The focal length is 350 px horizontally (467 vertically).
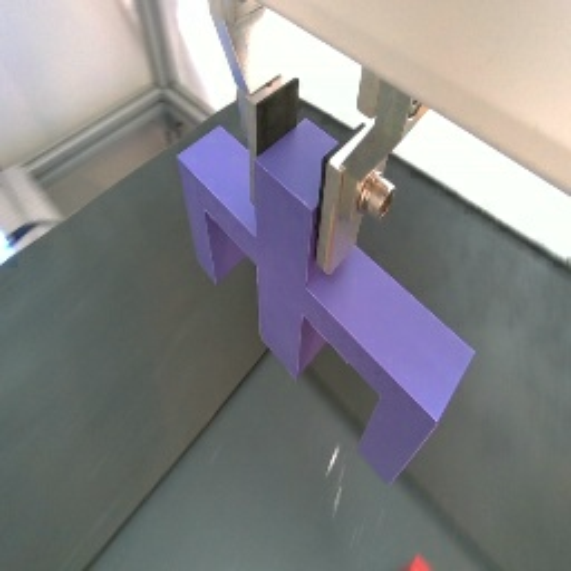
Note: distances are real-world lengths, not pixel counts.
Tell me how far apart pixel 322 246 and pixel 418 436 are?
0.068 meters

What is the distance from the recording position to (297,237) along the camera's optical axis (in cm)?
13.7

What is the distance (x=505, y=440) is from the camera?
0.311 m

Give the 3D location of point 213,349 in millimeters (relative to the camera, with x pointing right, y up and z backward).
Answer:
(-72, -51, -386)

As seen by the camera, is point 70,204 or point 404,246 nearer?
point 404,246

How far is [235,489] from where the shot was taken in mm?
357

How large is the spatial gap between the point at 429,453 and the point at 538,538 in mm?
95

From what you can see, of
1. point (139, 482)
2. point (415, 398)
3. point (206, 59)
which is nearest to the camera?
point (415, 398)

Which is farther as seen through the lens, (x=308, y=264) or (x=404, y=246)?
(x=404, y=246)

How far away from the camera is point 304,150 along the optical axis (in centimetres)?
14.0

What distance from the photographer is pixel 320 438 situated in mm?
381

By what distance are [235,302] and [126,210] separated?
13.6cm

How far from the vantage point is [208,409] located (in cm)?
38.3

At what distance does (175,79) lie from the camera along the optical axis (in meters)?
0.774

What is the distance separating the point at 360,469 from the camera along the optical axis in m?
0.365

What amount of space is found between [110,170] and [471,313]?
27.83 inches

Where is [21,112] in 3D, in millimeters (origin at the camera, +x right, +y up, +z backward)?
(-451, 230, -606)

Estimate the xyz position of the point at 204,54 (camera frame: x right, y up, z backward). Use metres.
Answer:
(-0.143, 0.336, -0.666)

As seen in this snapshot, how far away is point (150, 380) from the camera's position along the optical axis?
1.143ft

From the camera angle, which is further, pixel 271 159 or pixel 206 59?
pixel 206 59

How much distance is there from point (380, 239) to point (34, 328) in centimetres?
33.1

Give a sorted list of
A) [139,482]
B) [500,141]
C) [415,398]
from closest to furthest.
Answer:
[500,141] → [415,398] → [139,482]

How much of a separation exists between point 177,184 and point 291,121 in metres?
0.248
